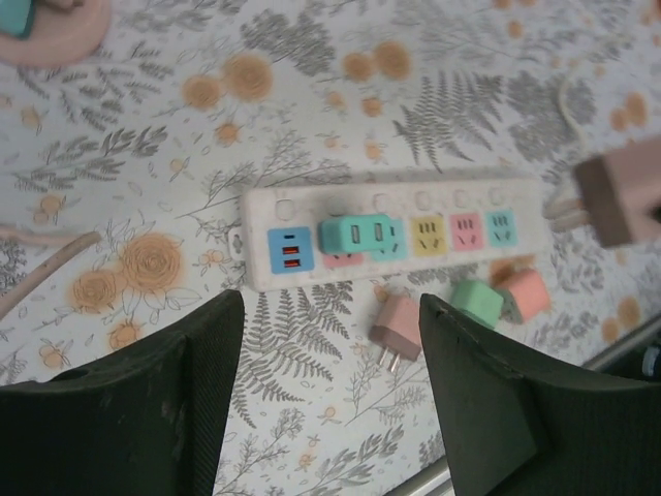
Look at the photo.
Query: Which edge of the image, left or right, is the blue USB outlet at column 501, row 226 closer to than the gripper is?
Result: right
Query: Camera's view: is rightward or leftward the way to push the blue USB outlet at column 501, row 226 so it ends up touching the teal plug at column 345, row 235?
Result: leftward
